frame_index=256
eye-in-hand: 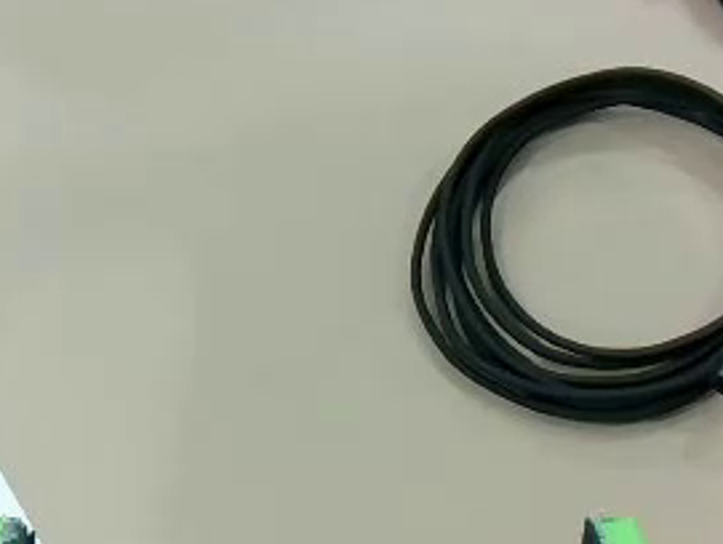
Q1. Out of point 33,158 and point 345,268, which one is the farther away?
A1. point 33,158

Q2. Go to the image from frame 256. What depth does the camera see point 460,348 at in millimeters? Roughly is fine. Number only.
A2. 361

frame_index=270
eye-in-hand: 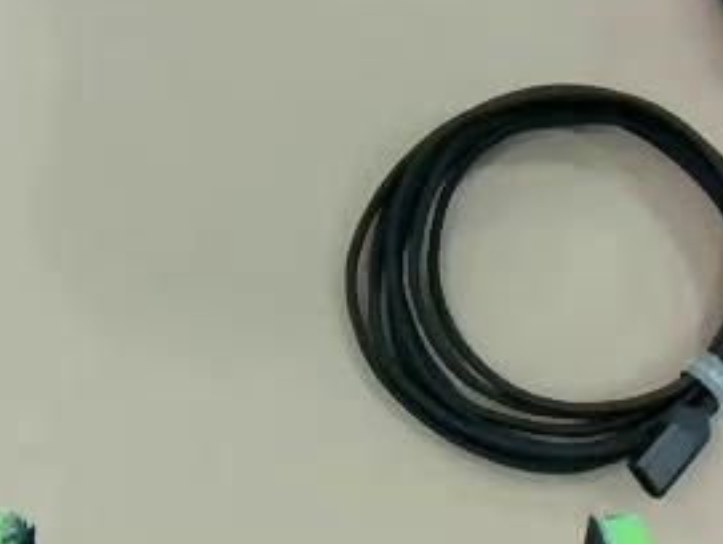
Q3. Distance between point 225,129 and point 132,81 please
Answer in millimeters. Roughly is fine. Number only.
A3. 46

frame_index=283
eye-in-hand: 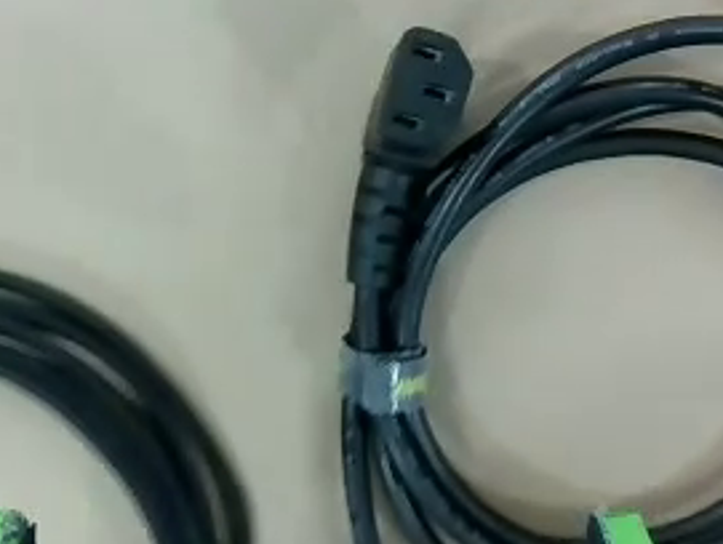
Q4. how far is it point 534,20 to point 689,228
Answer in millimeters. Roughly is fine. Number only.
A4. 64

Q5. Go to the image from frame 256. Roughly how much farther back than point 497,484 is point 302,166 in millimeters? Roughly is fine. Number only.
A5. 84

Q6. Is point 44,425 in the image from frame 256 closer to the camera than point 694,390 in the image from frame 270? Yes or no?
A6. no

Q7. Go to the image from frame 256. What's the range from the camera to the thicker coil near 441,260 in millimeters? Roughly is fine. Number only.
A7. 378

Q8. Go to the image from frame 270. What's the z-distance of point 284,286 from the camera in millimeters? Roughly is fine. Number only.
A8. 359

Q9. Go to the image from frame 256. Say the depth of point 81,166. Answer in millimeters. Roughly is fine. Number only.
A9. 459

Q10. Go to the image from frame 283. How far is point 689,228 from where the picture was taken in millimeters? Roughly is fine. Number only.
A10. 231

